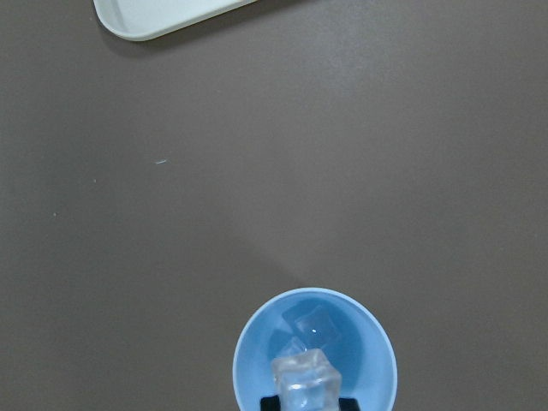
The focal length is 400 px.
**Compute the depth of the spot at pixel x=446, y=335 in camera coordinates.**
10.2 inches

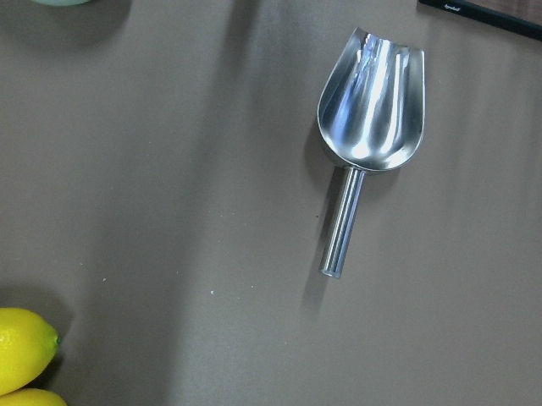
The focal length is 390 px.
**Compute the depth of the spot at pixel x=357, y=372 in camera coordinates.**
14.6 inches

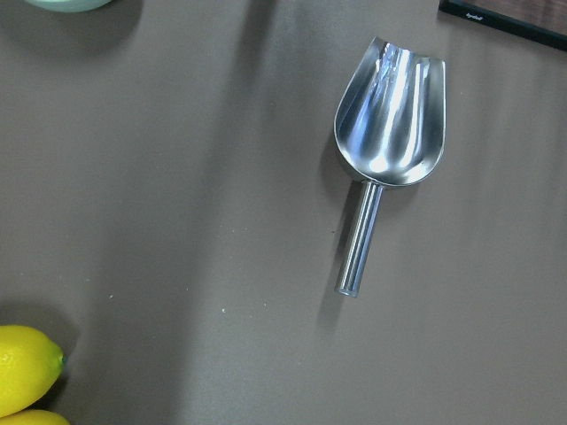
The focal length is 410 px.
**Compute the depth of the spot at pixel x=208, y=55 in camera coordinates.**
14.8 inches

